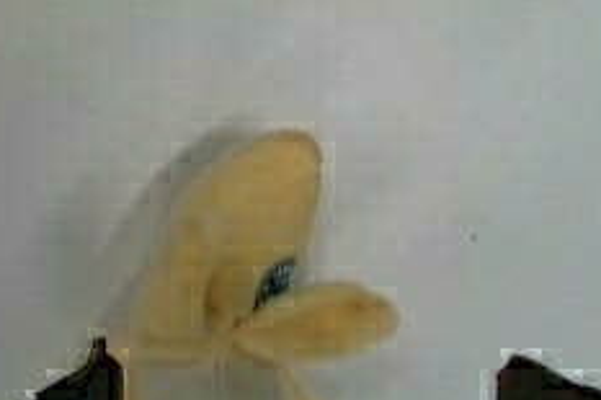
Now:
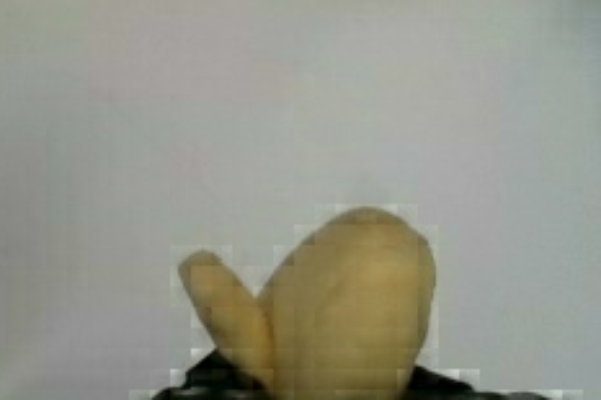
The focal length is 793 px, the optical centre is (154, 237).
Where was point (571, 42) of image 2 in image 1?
out of view
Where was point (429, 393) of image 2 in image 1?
on the gripper
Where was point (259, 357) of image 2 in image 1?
moved
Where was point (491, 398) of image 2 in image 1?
on the gripper
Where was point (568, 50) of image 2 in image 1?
out of view
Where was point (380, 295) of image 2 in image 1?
moved
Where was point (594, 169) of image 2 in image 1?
out of view
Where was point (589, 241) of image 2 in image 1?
out of view
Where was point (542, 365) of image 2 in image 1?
out of view
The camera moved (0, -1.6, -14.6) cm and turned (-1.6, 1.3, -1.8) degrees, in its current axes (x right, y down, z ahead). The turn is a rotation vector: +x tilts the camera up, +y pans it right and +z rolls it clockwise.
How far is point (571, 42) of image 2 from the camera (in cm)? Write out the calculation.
In image 1: out of view, so can't triangulate
Depth ~ 38.1 cm
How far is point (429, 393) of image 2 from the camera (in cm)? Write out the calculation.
In image 1: it moves with the camera, so can't triangulate
Depth ~ 14.4 cm
